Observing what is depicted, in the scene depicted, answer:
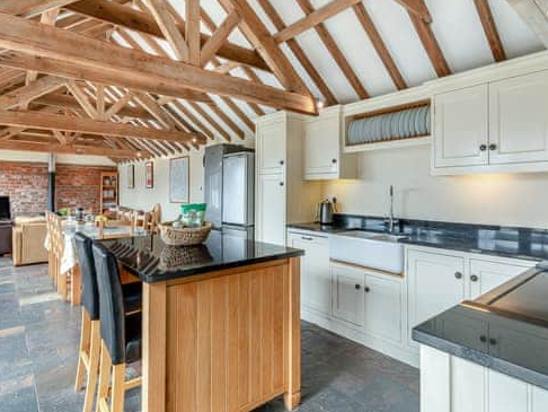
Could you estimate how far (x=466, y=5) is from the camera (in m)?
2.38

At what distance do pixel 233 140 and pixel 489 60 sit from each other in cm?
435

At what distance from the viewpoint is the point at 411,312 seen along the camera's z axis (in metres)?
2.70

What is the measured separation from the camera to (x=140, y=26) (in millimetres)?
3429

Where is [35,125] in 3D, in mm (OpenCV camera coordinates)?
(-3860, -1316, 5738)

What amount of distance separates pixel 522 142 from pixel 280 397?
7.87 ft

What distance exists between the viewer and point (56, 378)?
266cm

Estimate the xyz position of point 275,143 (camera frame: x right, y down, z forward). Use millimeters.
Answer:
(28, -730, 3978)

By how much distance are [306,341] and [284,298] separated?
125 centimetres

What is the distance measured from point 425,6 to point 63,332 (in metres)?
4.31

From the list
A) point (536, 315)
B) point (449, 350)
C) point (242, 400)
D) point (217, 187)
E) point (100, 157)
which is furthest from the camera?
point (100, 157)

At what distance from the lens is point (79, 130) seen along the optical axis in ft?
20.1

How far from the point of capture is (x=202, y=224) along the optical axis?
2.37 m

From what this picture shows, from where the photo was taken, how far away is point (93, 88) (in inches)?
289

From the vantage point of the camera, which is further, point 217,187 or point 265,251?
point 217,187

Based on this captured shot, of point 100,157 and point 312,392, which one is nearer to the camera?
point 312,392

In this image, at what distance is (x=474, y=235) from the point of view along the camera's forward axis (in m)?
2.89

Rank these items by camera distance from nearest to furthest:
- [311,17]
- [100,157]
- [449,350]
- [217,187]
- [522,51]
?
1. [449,350]
2. [522,51]
3. [311,17]
4. [217,187]
5. [100,157]

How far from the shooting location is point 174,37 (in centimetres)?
302

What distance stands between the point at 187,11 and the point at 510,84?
274 cm

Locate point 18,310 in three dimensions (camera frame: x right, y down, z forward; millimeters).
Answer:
(-2840, 1157, 4085)

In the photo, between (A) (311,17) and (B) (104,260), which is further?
(A) (311,17)

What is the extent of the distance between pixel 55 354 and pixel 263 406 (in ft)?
6.20
